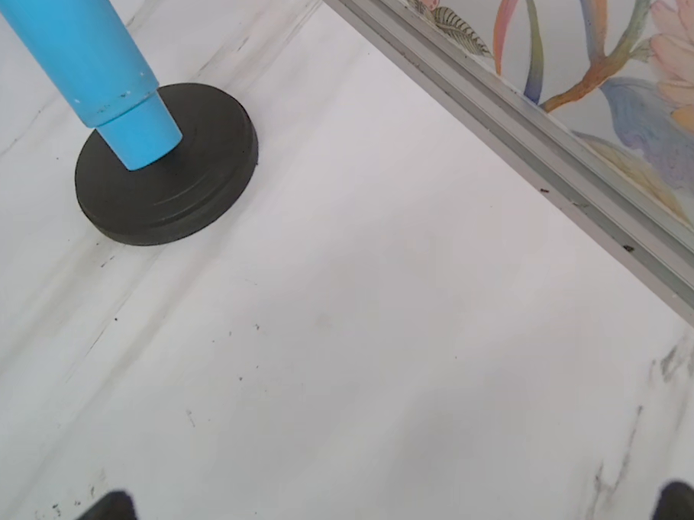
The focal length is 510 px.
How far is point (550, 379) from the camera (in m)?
0.234
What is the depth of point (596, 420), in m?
0.224
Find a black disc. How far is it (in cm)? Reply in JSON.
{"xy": [162, 202], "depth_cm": 29.1}
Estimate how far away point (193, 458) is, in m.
0.234
